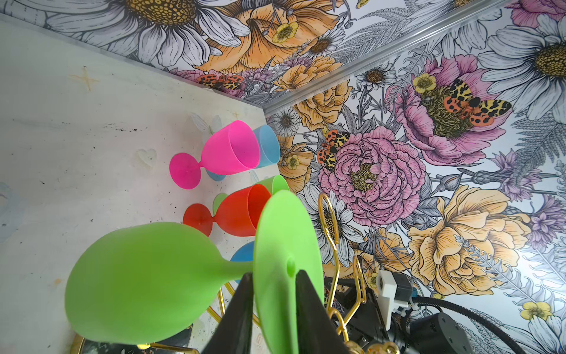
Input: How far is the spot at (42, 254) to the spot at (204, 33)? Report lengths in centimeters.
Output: 40
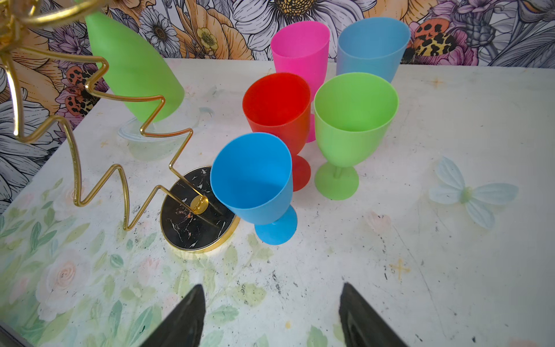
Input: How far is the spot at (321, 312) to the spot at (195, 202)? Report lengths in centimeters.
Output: 26
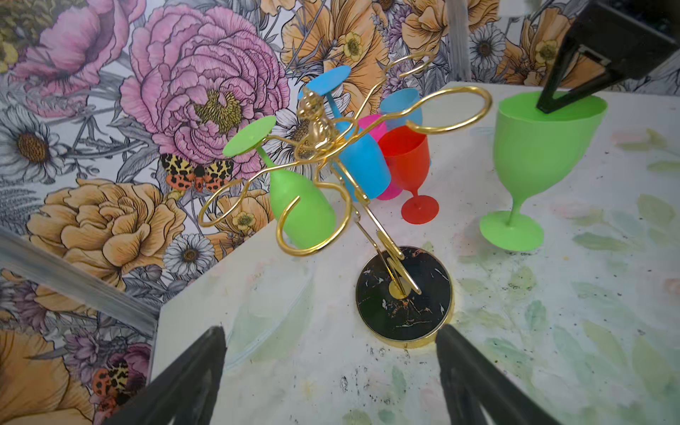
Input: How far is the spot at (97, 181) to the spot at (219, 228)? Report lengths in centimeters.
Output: 27
